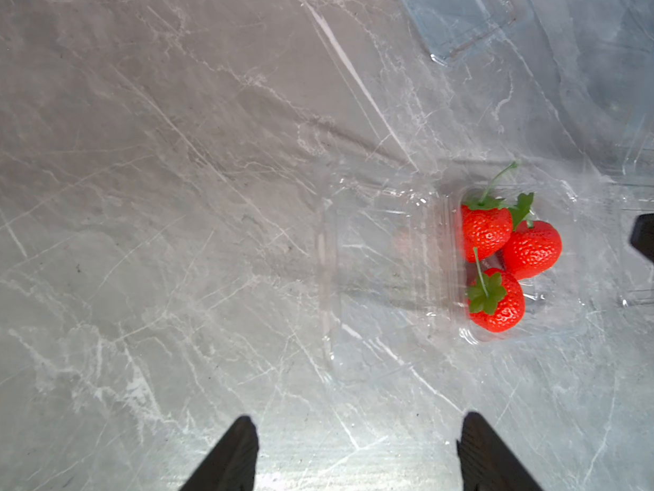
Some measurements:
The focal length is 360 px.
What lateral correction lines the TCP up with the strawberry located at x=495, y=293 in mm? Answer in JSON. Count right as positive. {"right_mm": 87}
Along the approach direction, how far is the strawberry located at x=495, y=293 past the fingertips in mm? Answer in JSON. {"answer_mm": 131}
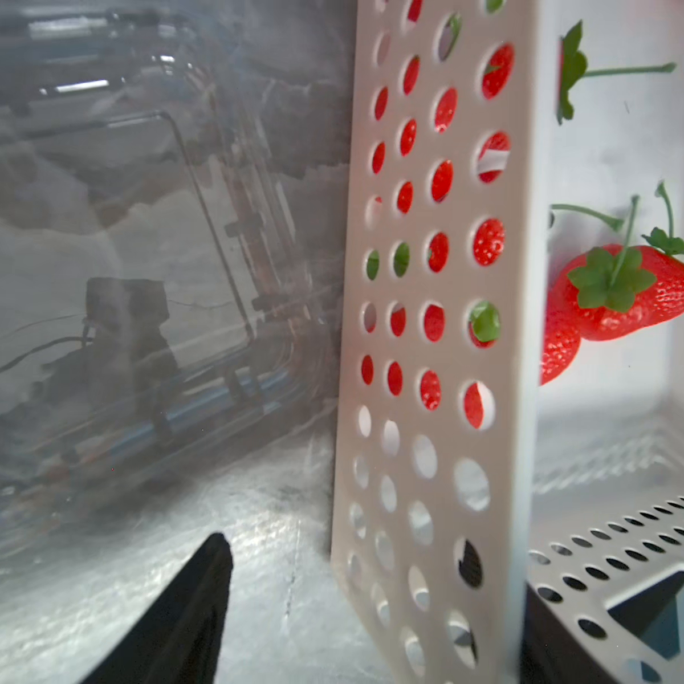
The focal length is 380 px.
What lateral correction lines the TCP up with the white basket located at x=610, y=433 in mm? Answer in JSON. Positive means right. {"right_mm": 145}
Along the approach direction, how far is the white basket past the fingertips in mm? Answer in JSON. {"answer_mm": 107}
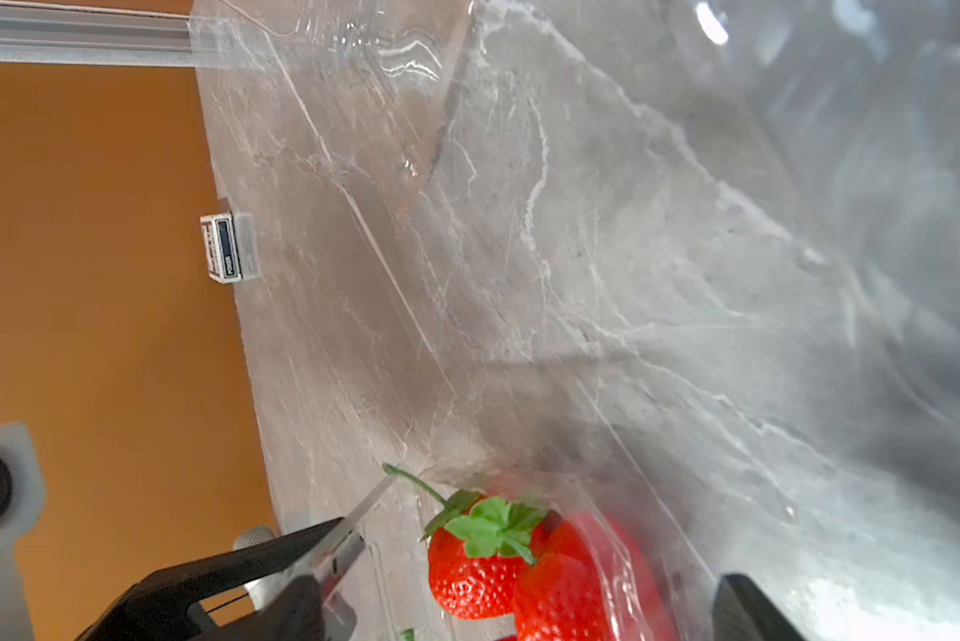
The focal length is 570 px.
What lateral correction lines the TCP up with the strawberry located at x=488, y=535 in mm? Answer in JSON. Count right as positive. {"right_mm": -10}
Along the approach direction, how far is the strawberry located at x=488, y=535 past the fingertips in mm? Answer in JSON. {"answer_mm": 56}
